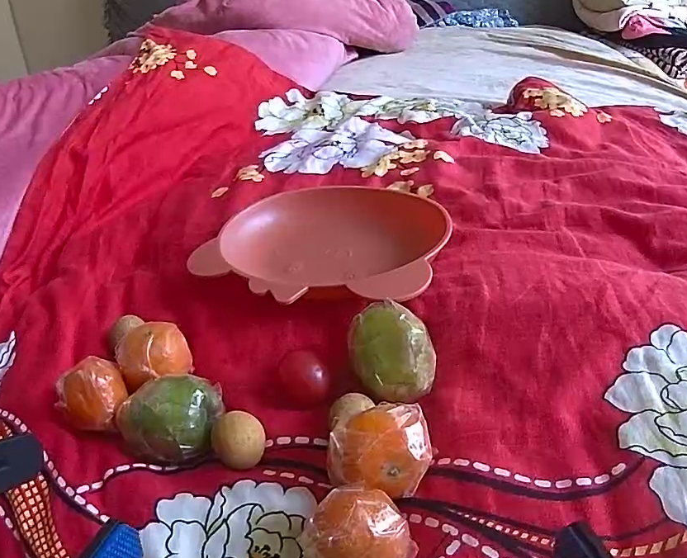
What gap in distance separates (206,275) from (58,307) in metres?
0.116

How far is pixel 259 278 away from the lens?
29.2 cm

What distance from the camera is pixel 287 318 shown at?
0.294 metres

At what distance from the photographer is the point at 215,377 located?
0.267 metres

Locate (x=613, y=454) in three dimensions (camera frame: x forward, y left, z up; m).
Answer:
(0.183, -0.115, -0.069)

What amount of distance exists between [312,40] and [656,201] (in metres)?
0.732

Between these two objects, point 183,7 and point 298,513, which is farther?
point 183,7

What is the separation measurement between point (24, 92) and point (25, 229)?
0.695 feet

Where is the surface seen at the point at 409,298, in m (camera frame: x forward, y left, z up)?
(0.266, -0.035, -0.010)

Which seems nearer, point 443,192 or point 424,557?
point 424,557

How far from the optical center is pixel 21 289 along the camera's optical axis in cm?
40.7

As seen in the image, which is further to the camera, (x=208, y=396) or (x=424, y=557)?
(x=208, y=396)

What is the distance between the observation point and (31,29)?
222.4 centimetres

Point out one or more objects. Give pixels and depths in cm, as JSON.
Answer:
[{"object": "small brown round fruit", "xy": [240, 438], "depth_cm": 21.7}, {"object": "wrapped green mango", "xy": [391, 352], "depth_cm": 23.2}, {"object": "small red tomato", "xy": [305, 376], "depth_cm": 24.2}, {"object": "pink plate", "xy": [329, 238], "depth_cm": 36.5}, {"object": "red flowered bedspread", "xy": [602, 238], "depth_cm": 33.0}]

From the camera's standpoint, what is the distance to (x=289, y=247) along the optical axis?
14.22 inches

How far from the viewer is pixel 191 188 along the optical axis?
47.3cm

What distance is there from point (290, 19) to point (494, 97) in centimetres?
47.0

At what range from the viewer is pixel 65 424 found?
239mm
